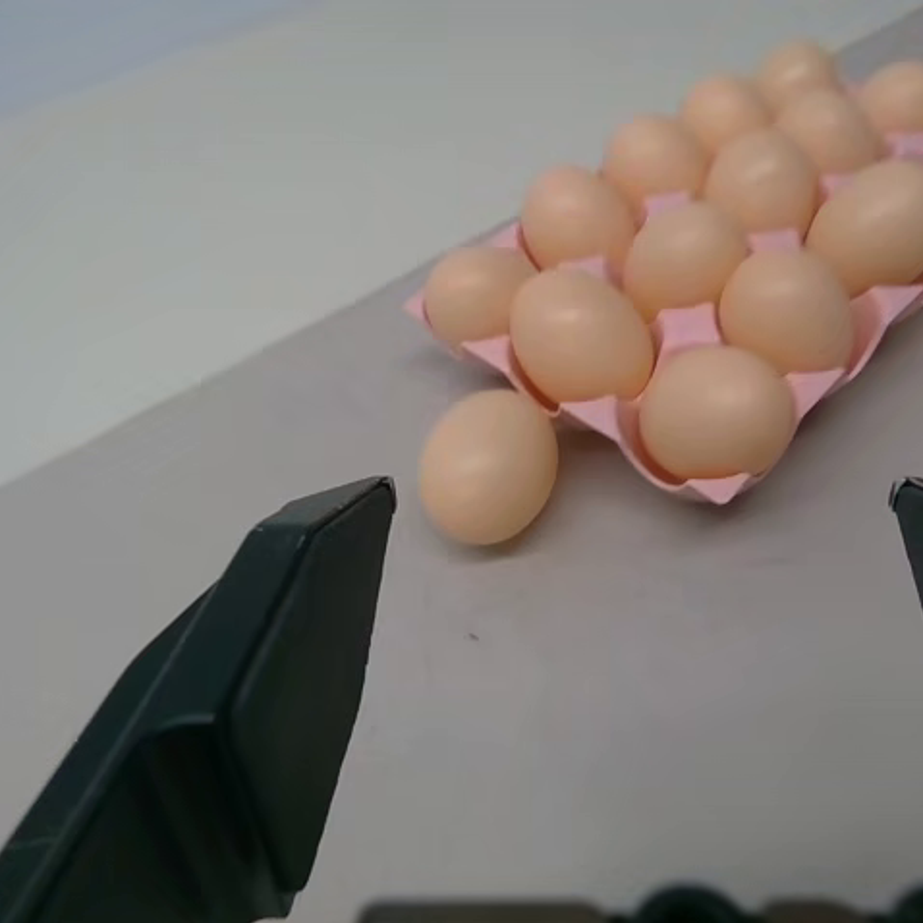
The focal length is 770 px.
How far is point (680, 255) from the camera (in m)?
0.224
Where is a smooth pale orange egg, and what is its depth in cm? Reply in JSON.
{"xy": [582, 342], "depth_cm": 21.0}
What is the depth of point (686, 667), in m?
0.176
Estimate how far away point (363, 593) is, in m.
0.091
